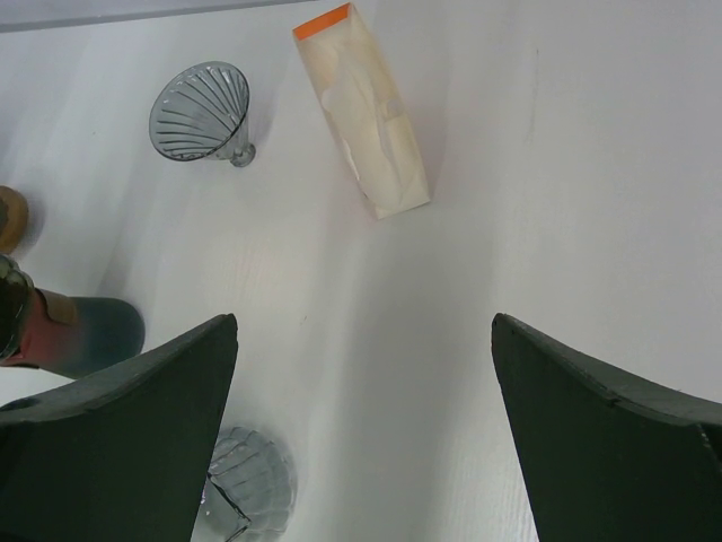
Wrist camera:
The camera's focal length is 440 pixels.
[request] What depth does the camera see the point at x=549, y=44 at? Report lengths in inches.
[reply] About 17.1 in from the camera.
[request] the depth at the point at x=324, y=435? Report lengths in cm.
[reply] Roughly 38.3 cm from the viewpoint.
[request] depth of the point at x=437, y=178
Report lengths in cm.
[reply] About 42.5 cm from the camera.
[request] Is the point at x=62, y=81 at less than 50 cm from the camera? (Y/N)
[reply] N.
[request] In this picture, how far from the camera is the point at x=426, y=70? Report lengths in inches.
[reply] 18.2 in from the camera.
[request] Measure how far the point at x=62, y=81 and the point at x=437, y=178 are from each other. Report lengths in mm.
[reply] About 559 mm, straight-line.
